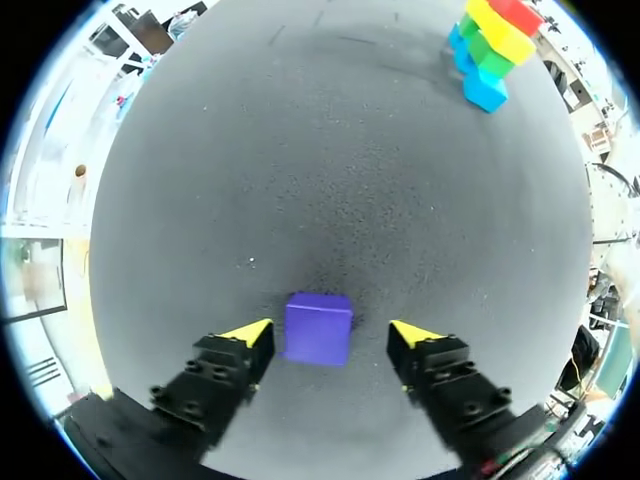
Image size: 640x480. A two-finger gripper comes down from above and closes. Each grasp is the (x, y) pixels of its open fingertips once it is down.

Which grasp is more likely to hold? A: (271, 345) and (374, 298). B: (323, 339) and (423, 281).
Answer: A

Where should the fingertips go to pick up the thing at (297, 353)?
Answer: [[273, 315], [366, 325]]

